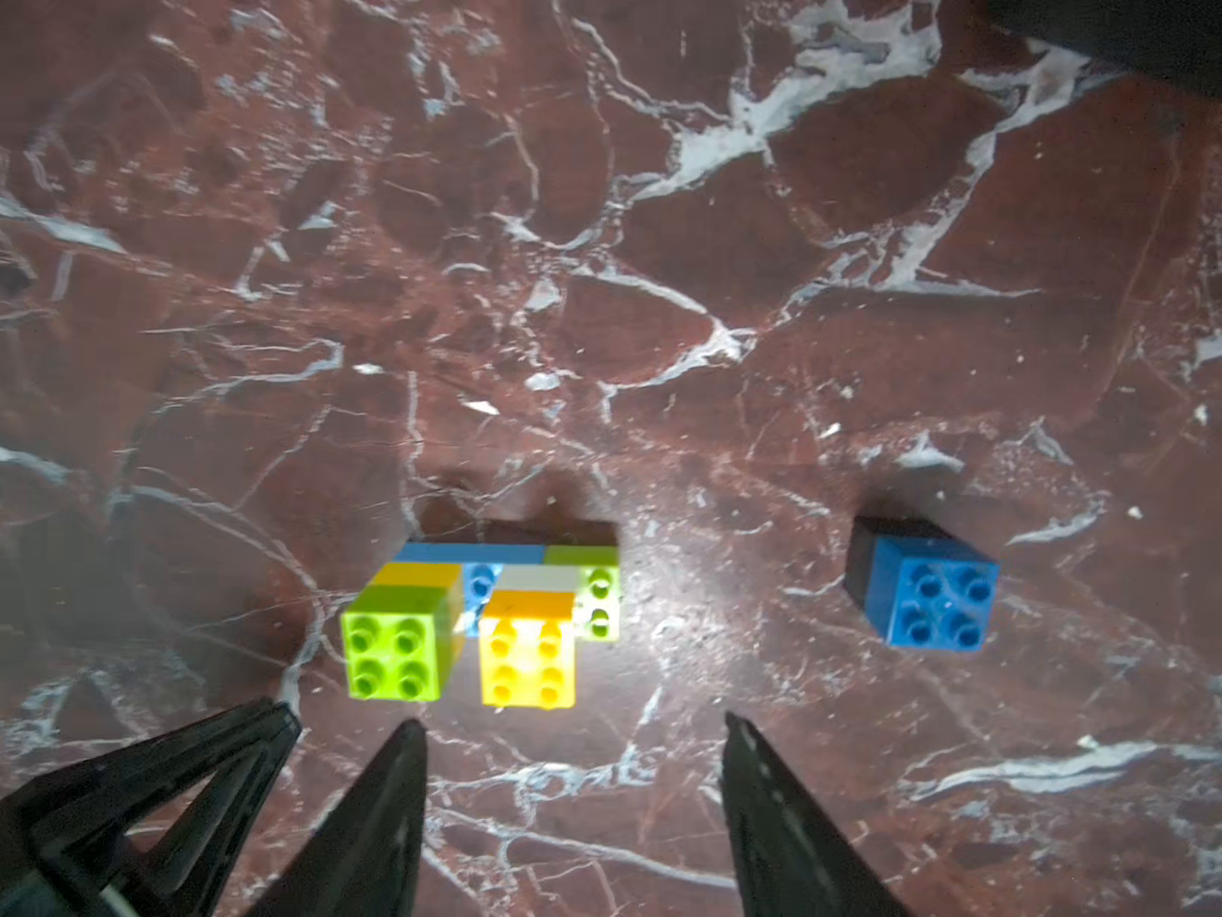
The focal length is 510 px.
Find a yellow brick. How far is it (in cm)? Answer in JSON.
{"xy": [526, 632], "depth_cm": 17.3}
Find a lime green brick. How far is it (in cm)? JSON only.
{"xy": [399, 638], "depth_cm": 17.5}
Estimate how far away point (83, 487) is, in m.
0.239
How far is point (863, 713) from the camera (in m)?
0.234
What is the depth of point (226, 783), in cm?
20.9
